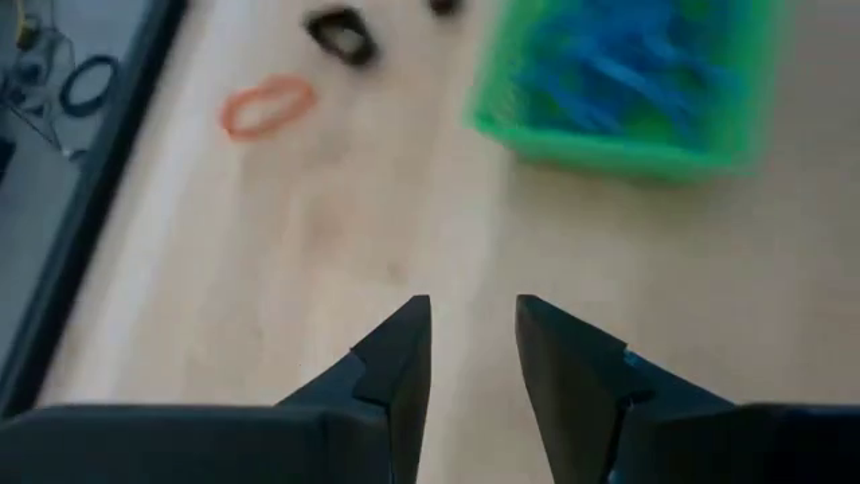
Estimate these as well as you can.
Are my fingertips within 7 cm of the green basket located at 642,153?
Nope.

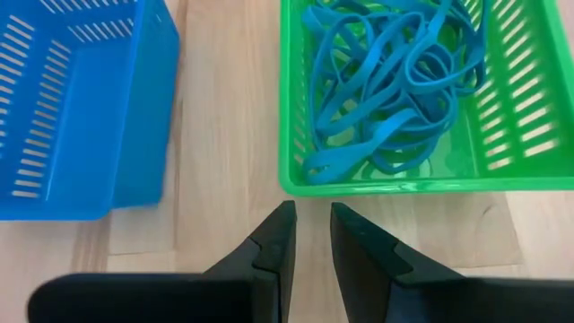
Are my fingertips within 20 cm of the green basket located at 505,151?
Yep.

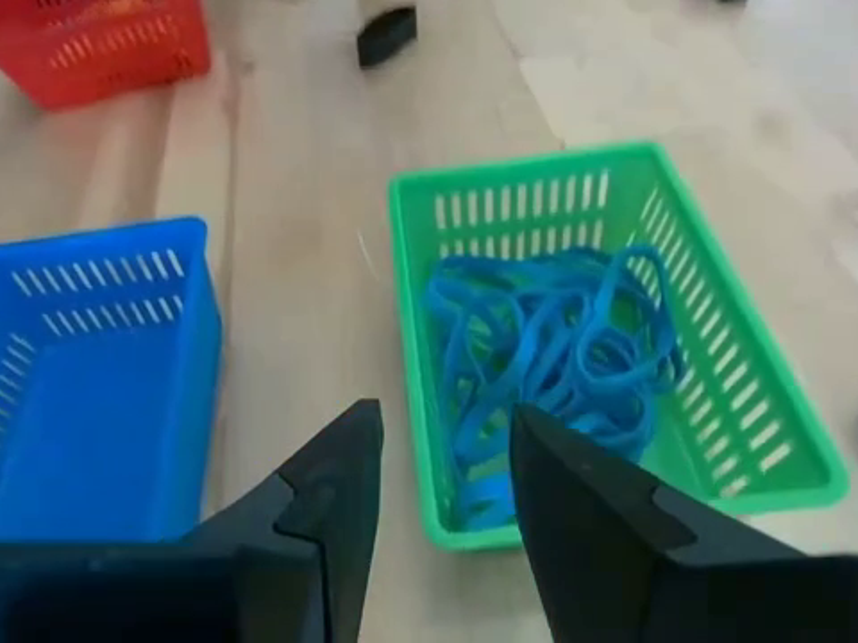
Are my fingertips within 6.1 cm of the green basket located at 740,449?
Nope.

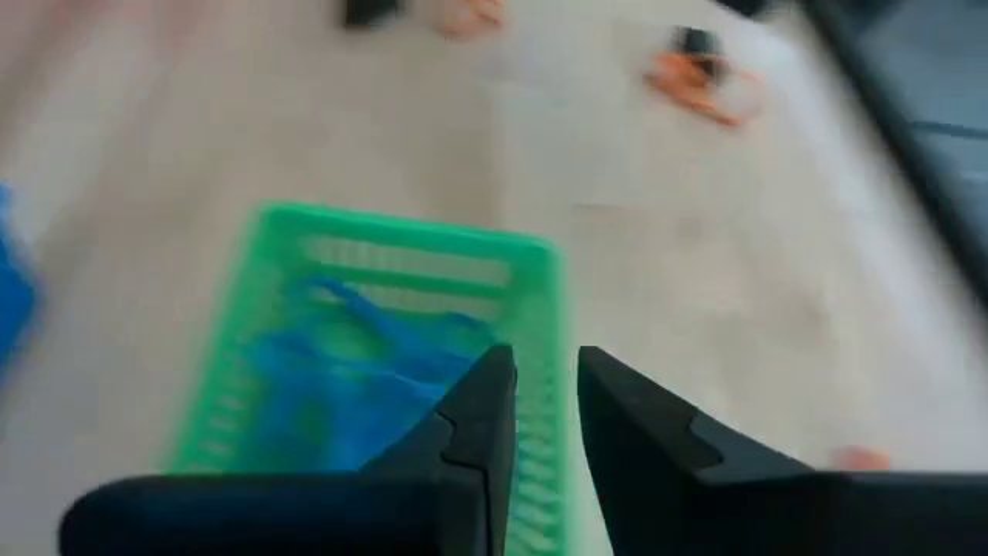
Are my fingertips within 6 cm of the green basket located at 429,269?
Nope.

